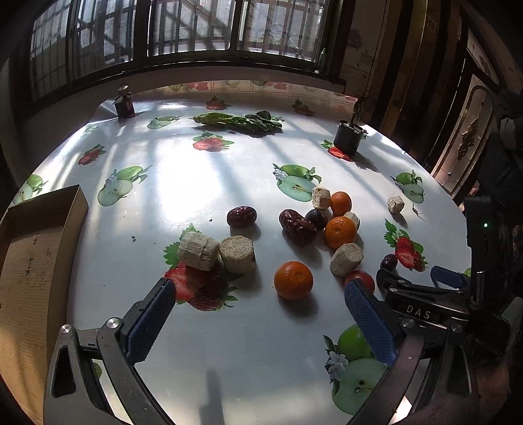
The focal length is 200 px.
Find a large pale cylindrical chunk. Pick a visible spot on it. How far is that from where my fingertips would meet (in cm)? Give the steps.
Where the fingertips would meet: at (260, 272), depth ≈ 13.1 cm
Large pale cylindrical chunk: at (196, 250), depth ≈ 15.3 cm
Ahead = object depth - fingertip depth = 15.3 - 13.1 = 2.2 cm
Right of the fingertips ≈ -5.0 cm
Down from the fingertips ≈ -1.1 cm
Distance = sqrt(ahead^2 + right^2 + down^2) = sqrt(2.2^2 + (-5.0)^2 + (-1.1)^2) = 5.6 cm
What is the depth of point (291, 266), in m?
0.161
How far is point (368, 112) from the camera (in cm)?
117.5
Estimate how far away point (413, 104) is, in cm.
85.2
